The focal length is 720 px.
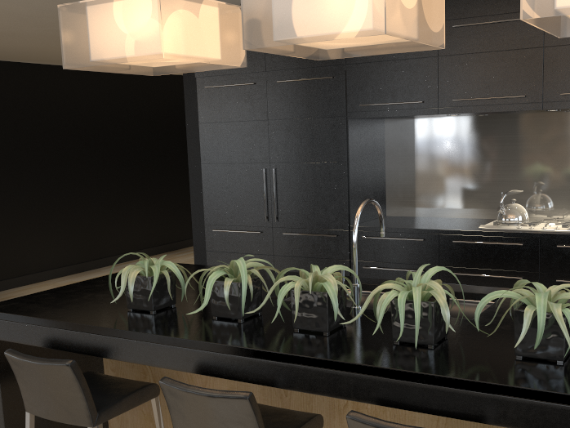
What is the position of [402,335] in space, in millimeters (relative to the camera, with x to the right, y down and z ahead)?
(376, 389, 2287)

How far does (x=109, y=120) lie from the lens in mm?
10262

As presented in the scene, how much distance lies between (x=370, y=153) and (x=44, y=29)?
312 cm

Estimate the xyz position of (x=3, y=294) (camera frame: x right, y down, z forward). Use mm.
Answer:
(-3326, 955, 8587)

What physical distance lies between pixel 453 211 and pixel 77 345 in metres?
3.80

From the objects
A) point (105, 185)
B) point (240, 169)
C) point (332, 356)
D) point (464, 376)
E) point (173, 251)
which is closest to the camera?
point (464, 376)

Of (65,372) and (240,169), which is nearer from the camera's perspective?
(65,372)

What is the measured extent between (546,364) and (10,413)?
223cm

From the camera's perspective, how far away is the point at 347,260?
18.4 ft

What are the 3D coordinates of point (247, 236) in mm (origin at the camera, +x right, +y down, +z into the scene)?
(-312, 191, 6087)

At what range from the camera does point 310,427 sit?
8.26 feet

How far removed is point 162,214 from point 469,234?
22.8 feet

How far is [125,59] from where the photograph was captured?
2.85m

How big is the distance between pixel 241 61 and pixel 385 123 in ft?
10.1

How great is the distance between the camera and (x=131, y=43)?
2.82 m

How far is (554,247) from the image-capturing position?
4.77 meters

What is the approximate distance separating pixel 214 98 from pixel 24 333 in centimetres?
355

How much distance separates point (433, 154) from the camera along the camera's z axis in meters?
5.87

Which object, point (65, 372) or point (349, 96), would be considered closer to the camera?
point (65, 372)

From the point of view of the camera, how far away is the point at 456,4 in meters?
4.95

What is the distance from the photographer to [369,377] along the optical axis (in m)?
2.09

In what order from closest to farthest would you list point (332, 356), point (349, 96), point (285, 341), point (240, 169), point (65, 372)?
point (332, 356), point (285, 341), point (65, 372), point (349, 96), point (240, 169)

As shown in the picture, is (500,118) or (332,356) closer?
(332,356)
